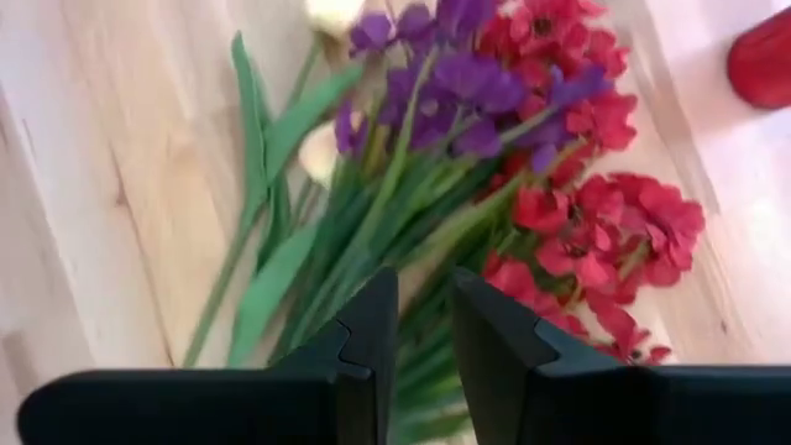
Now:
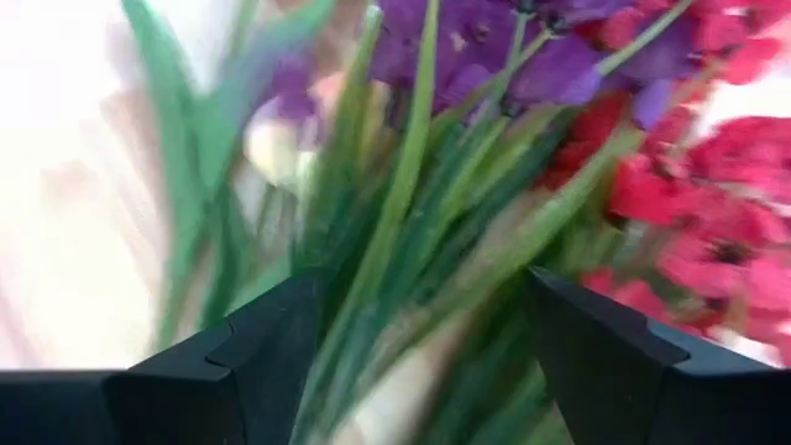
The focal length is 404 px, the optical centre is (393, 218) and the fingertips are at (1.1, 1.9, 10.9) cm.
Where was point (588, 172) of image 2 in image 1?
[500, 195]
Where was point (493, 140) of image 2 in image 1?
[442, 170]
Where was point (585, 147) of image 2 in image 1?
[503, 178]
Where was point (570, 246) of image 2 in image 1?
[491, 238]
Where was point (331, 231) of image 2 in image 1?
[343, 212]
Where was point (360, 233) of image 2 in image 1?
[360, 213]
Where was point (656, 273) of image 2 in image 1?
[535, 261]
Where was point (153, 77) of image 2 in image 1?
[244, 103]
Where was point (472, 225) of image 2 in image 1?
[430, 216]
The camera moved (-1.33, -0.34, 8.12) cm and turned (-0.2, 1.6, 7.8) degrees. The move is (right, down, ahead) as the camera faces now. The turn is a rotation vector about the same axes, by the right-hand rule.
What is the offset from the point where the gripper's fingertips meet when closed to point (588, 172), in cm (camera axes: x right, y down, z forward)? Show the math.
Match in image 1: (500, 195)
Lens distortion: small
With the camera's turn undone = (500, 195) rotated by (0.2, -1.6, -7.8) degrees = (484, 180)
Parallax in x = 484 - 588 = -104 px
Pixels from centre = 484 - 393 = 91 px
Depth = (focal length · move right - pixels from centre · move ahead) / parallax = (404 · (-1.33) - 91 · 8.12) / (-104) = (-537.32 - 738.92) / (-104) = -1276.24 / (-104) = 12.3 cm
Right of the camera = (x - centre x) · depth / focal length = (588 - 393) · 12.3 / 404 = 5.9 cm
Down from the camera = (y - centre y) · depth / focal length = (172 - 218) · 12.3 / 404 = -1.4 cm
From the fingertips = (right, down, depth) - fingertips = (5.9, -1.4, 12.3) - (1.1, 1.9, 10.9) = (4.8, -3.3, 1.4) cm
Between the fingers? no
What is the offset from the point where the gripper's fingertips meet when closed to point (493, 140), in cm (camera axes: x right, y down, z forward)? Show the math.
Match in image 1: (442, 170)
Lens distortion: small
With the camera's turn undone = (442, 170) rotated by (0.2, -1.6, -7.8) degrees = (424, 163)
Parallax in x = 424 - 493 = -69 px
Pixels from centre = 424 - 393 = 31 px
Depth = (focal length · move right - pixels from centre · move ahead) / parallax = (404 · (-1.33) - 31 · 8.12) / (-69) = (-537.32 - 251.72) / (-69) = -789.04 / (-69) = 11.4 cm
Right of the camera = (x - centre x) · depth / focal length = (493 - 393) · 11.4 / 404 = 2.8 cm
Down from the camera = (y - centre y) · depth / focal length = (140 - 218) · 11.4 / 404 = -2.2 cm
From the fingertips = (right, down, depth) - fingertips = (2.8, -2.2, 11.4) - (1.1, 1.9, 10.9) = (1.7, -4.1, 0.5) cm
Between the fingers? no
